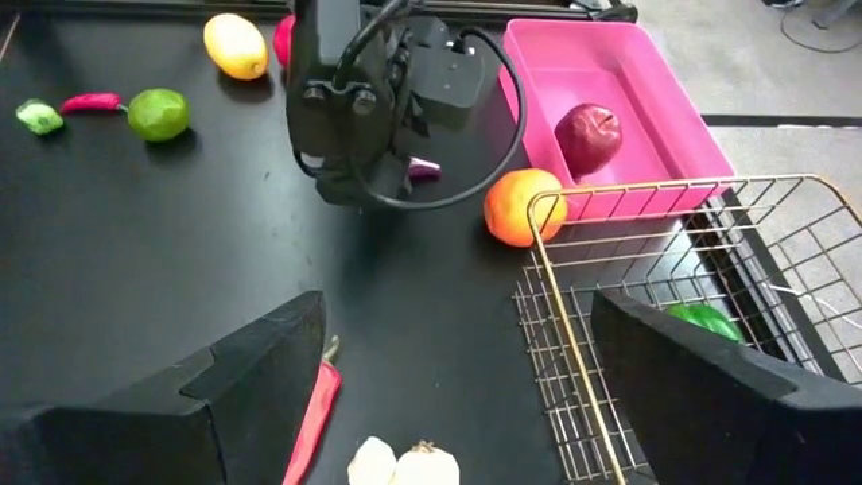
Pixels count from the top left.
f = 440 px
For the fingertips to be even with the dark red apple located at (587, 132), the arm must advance 0.340 meters.
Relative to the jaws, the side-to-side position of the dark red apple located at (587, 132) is 0.144 meters right.
